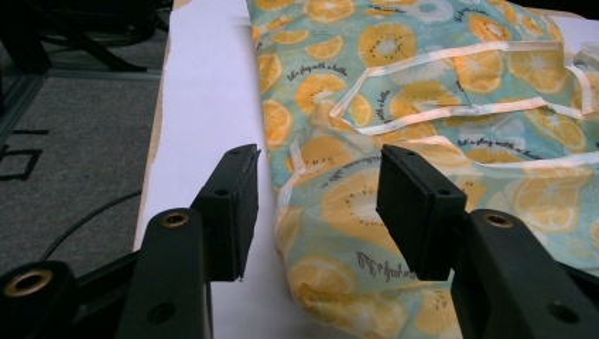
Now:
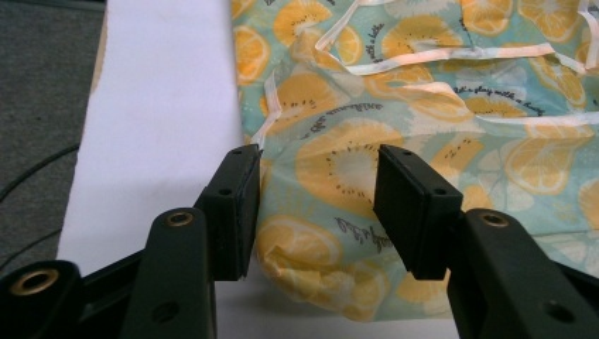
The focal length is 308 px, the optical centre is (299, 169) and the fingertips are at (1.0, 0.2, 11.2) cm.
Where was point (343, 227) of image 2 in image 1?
[362, 262]
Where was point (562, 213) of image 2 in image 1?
[577, 250]
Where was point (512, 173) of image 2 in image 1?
[521, 213]
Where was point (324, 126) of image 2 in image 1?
[341, 176]
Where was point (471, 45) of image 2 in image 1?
[468, 104]
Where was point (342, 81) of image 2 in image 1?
[354, 140]
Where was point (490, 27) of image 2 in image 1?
[485, 86]
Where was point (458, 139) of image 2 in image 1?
[460, 181]
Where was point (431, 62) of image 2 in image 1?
[435, 120]
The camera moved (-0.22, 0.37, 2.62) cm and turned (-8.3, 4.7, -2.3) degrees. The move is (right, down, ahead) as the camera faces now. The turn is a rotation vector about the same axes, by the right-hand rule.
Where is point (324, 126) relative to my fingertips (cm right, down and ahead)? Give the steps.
Match in image 1: (341, 176)
Lens distortion: small
Without the rotation = (341, 176) rotated by (8.3, -4.7, 2.3) degrees = (316, 132)
Shift in x = 316 - 324 = -8 px, too small to triangulate
Depth by eye ~ 12.1 cm
Right of the camera = (x - centre x) * depth / focal length = (324 - 299) * 12.1 / 308 = 1.0 cm
Down from the camera = (y - centre y) * depth / focal length = (126 - 169) * 12.1 / 308 = -1.7 cm
From the fingertips = (right, down, depth) - fingertips = (1.0, -1.7, 12.1) - (1.0, 0.2, 11.2) = (0.0, -1.9, 0.9) cm
Between the fingers? maybe
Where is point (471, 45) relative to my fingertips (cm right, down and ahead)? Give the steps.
Match in image 1: (468, 104)
Lens distortion: small
Without the rotation = (468, 104) rotated by (8.3, -4.7, 2.3) degrees = (446, 66)
Shift in x = 446 - 471 = -25 px
Pixels from centre = 446 - 299 = 147 px
Depth = (focal length * move right - pixels from centre * move ahead) / shift = (308 * (-0.22) - 147 * 2.62) / (-25) = (-67.76 - 385.14) / (-25) = -452.9 / (-25) = 18.1 cm
Right of the camera = (x - centre x) * depth / focal length = (471 - 299) * 18.1 / 308 = 10.1 cm
Down from the camera = (y - centre y) * depth / focal length = (45 - 169) * 18.1 / 308 = -7.3 cm
From the fingertips = (right, down, depth) - fingertips = (10.1, -7.3, 18.1) - (1.0, 0.2, 11.2) = (9.1, -7.5, 6.9) cm
Between the fingers? no
